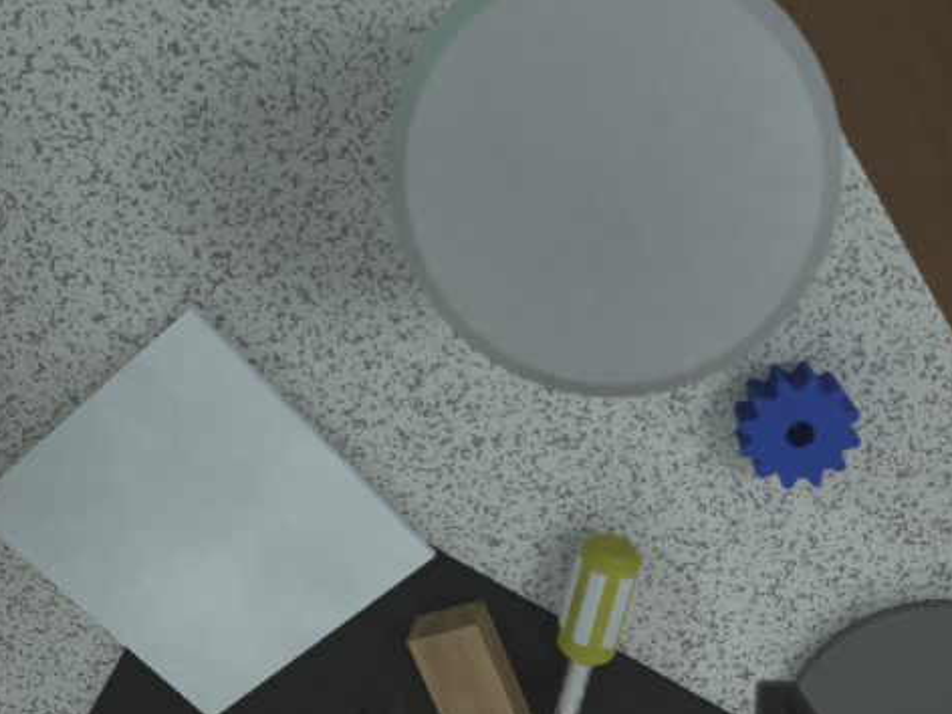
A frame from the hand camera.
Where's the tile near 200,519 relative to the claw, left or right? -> Hmm, left.
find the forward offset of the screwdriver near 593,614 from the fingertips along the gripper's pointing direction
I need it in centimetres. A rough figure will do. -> Something like 13 centimetres.
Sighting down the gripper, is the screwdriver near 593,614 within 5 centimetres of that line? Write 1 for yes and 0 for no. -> 0
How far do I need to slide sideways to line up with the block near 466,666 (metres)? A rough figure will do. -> 0.04 metres left, more or less.
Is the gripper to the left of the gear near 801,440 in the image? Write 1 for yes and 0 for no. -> 1
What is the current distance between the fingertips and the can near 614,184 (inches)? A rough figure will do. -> 3 inches, roughly.
